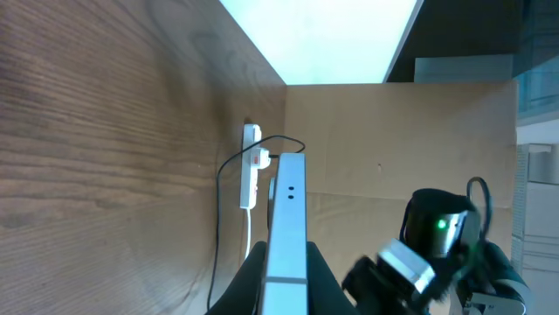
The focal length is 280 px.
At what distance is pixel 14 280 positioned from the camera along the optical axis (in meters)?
0.220

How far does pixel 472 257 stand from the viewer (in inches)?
11.54

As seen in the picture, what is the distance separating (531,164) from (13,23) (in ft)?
14.041

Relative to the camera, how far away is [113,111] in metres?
0.303

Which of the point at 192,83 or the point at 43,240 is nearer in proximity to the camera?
the point at 43,240

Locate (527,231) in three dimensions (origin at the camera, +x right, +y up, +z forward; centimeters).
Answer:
(265.1, -79.2, 303.6)

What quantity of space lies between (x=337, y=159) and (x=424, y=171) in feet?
0.984

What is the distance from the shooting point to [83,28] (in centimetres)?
26.3

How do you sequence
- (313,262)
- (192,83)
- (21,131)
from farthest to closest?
(192,83)
(21,131)
(313,262)

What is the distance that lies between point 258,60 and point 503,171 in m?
0.859

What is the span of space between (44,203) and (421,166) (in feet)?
3.324

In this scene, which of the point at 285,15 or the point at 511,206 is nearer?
the point at 285,15

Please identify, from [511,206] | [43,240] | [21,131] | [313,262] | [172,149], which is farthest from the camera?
[511,206]

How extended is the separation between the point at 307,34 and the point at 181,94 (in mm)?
377

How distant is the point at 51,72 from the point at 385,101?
3.230 ft

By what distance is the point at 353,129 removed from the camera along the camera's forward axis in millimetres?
1054

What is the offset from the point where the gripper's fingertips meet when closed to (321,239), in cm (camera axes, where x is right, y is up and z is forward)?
(15.0, -26.8, 96.2)

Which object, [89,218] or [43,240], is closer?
[43,240]

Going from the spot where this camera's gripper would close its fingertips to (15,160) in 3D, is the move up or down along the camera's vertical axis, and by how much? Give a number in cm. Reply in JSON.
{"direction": "up", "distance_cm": 3.2}

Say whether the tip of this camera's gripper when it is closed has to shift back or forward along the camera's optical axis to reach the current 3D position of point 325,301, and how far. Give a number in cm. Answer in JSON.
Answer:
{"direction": "back", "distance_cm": 3.6}

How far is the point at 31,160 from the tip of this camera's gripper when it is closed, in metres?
0.242

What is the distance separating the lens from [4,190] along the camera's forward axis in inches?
8.25

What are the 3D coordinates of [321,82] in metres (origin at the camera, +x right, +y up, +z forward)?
(0.151, 0.285, 1.075)

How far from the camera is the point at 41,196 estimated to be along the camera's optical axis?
0.235 metres

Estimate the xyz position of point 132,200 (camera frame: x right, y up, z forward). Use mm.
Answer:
(-179, -51, 339)

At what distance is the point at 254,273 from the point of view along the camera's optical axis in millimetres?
71

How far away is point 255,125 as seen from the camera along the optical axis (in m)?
0.693
